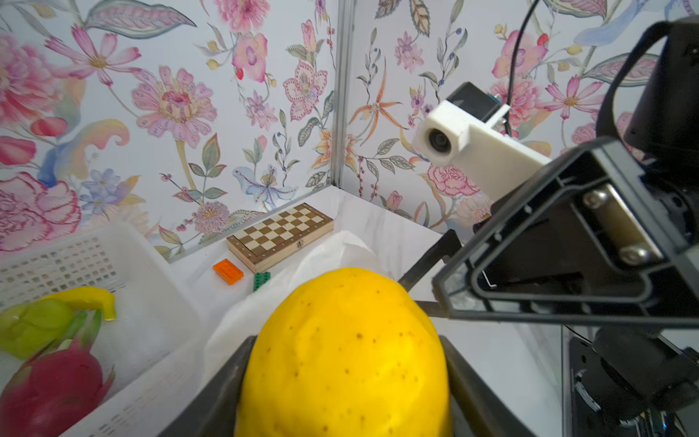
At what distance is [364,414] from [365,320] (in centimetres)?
2.2

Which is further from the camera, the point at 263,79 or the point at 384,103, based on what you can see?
the point at 384,103

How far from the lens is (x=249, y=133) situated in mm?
643

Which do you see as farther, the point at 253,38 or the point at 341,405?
the point at 253,38

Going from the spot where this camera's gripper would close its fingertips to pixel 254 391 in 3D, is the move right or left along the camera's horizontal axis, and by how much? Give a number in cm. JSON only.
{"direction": "left", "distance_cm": 2.6}

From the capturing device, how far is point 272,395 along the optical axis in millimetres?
67

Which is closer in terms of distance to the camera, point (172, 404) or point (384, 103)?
point (172, 404)

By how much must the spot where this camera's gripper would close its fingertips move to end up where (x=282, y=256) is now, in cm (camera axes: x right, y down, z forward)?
(-14.6, 4.5, 47.1)

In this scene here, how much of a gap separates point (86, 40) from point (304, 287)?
21.63 inches

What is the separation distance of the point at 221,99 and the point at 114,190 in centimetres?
27.3

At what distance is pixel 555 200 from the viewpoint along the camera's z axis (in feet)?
0.327

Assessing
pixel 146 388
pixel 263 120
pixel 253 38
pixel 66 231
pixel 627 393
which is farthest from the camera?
pixel 263 120

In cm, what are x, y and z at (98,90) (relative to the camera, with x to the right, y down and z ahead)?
(-40.9, -18.7, 40.2)

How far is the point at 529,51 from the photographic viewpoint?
1.706 feet

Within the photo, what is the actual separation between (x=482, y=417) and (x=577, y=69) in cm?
68.0

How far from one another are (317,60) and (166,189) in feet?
1.704

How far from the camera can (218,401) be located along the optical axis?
2.53 inches

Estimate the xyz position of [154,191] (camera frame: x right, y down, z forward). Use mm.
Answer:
(-405, -41, 518)

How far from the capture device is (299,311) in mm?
81

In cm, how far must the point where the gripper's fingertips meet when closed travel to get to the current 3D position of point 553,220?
10.5

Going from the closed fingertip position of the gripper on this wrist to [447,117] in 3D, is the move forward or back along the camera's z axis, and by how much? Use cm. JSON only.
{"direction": "forward", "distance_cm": 6.7}

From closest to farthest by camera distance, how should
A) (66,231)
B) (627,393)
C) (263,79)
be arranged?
(627,393) < (66,231) < (263,79)

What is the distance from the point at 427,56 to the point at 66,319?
34.43 inches

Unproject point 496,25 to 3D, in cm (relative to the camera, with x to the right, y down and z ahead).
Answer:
(33.1, -38.4, 53.8)

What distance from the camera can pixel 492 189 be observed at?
0.563 feet

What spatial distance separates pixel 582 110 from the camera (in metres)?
0.502

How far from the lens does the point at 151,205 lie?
521mm
